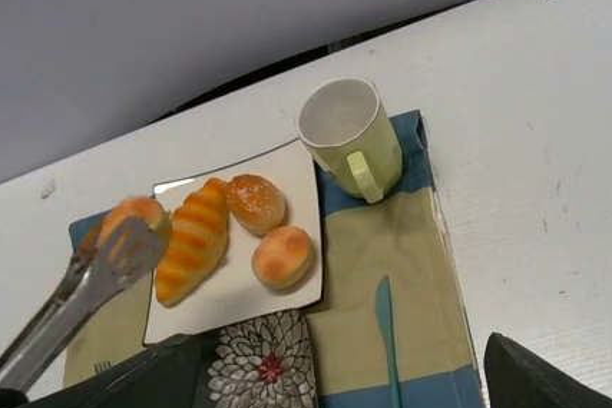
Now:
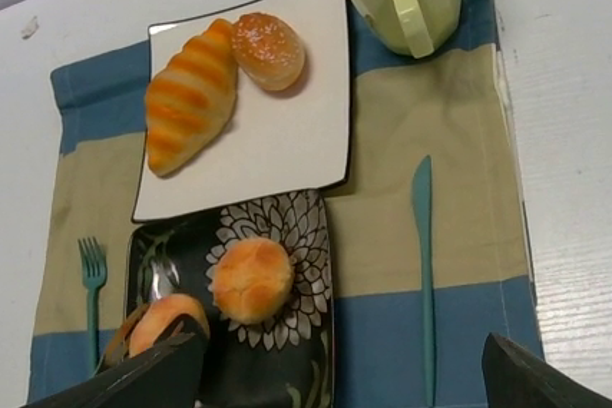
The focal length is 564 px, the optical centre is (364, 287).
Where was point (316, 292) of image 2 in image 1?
[302, 393]
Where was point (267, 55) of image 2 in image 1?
[254, 208]
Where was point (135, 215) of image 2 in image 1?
[145, 339]
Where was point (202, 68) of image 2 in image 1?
[201, 217]
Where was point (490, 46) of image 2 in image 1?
[428, 188]
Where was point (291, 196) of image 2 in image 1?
[278, 315]
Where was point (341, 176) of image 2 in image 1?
[318, 297]
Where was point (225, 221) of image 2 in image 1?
[224, 339]
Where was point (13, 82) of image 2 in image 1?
[33, 234]
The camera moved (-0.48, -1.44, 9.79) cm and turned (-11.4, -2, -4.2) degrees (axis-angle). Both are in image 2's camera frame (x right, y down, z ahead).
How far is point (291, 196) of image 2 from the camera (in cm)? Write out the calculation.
In image 1: (278, 315)
Lens distortion: small
Without the rotation = (278, 315) rotated by (11.4, 2, 4.2) degrees = (300, 197)
Disparity in x = 300 − 291 = 9 px, too small to triangulate
Depth by eye ≈ 45.0 cm
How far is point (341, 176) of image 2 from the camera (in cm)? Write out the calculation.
In image 1: (318, 297)
Lens distortion: small
Without the rotation = (318, 297) rotated by (11.4, 2, 4.2) degrees = (341, 181)
Disparity in y = 181 − 176 = 5 px, too small to triangulate
Depth by eye ≈ 43.9 cm
